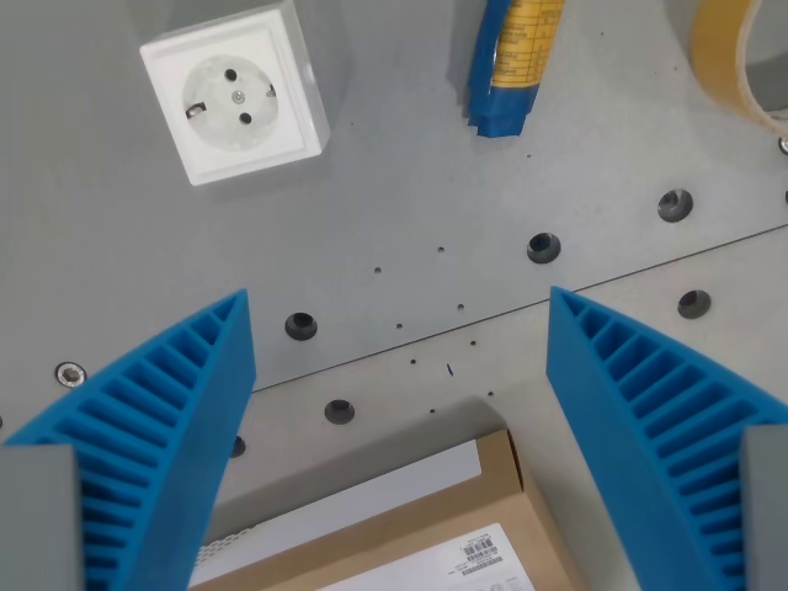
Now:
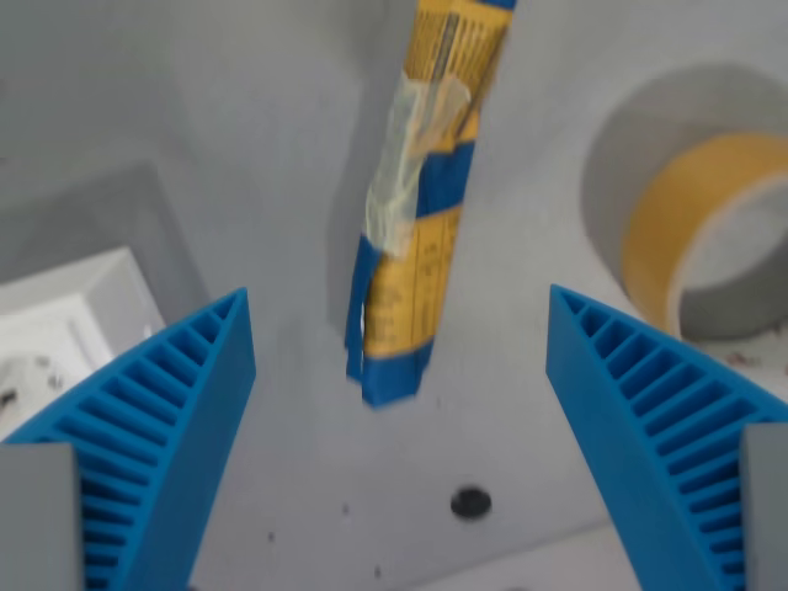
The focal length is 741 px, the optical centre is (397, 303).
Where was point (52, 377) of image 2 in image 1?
[238, 93]
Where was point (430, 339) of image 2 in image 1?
[536, 87]
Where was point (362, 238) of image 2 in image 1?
out of view
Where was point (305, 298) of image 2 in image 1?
[432, 54]
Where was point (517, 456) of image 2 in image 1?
[586, 207]
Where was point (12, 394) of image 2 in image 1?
[203, 106]
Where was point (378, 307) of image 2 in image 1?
[507, 42]
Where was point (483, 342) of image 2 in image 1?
[571, 102]
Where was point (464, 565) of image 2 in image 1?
[531, 305]
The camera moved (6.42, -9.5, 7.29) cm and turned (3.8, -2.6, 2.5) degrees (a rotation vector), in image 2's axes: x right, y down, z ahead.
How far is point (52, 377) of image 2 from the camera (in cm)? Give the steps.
Match in image 1: (238, 93)
Lens distortion: small
Corrected for the turn = (238, 93) rotated by (-3.8, 2.6, -2.5) degrees = (267, 153)
Disparity in y = 153 - 377 = -224 px
Pixels from centre = 153 - 303 = -150 px
Depth = (focal length * move down - pixels from centre * move ahead) / disparity = (741 * (-9.5) - (-150) * 7.29) / (-224) = (-7039.5 - (-1093.5)) / (-224) = -5946 / (-224) = 26.5 cm
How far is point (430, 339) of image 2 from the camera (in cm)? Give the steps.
Match in image 1: (536, 87)
Lens distortion: small
Corrected for the turn = (536, 87) rotated by (-3.8, 2.6, -2.5) degrees = (560, 131)
Disparity in y = 131 - 339 = -208 px
Pixels from centre = 131 - 303 = -172 px
Depth = (focal length * move down - pixels from centre * move ahead) / disparity = (741 * (-9.5) - (-172) * 7.29) / (-208) = (-7039.5 - (-1253.88)) / (-208) = -5785.62 / (-208) = 27.8 cm
